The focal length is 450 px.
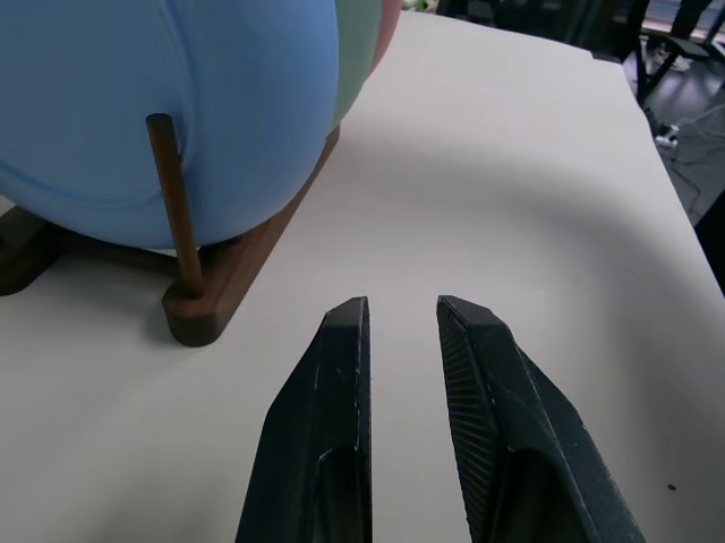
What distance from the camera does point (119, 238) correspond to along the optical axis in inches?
7.48

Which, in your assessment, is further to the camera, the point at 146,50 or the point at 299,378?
the point at 146,50

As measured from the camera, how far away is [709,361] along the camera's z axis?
0.731 feet

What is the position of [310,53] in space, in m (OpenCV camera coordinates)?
(-0.016, -0.070, 0.141)

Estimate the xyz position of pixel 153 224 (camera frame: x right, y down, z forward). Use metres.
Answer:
(-0.084, -0.020, 0.179)

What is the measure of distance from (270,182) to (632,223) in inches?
10.17

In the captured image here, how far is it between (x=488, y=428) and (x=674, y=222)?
32.9 centimetres

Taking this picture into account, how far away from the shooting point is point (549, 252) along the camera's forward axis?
0.880ft

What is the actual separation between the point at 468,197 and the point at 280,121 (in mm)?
178

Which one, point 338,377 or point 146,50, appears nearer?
point 338,377

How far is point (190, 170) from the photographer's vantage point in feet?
0.505

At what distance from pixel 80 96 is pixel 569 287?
0.240m

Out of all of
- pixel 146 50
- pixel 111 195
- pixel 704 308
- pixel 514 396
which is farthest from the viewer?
pixel 704 308

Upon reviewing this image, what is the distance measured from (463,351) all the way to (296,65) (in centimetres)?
10.9

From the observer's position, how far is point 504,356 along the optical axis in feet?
0.227

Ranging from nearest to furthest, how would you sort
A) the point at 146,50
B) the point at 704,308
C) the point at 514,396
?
the point at 514,396
the point at 146,50
the point at 704,308

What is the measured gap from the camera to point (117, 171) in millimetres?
160

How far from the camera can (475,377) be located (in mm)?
68

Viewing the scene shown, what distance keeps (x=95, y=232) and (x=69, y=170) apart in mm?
34

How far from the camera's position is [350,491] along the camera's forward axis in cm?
6.1

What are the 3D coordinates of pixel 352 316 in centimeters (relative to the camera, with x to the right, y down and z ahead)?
(-0.2, 0.8, 8.4)

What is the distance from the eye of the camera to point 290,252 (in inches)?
9.43
